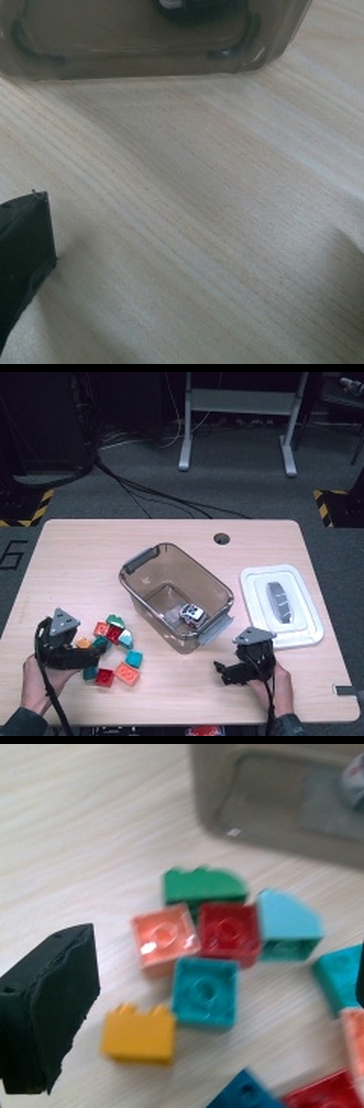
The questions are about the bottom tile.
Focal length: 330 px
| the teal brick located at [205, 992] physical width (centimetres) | 3 |
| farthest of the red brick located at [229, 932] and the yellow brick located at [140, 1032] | red brick |
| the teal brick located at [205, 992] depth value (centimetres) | 17 |
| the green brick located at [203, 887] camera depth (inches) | 7 |
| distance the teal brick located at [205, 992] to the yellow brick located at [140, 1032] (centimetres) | 4 |
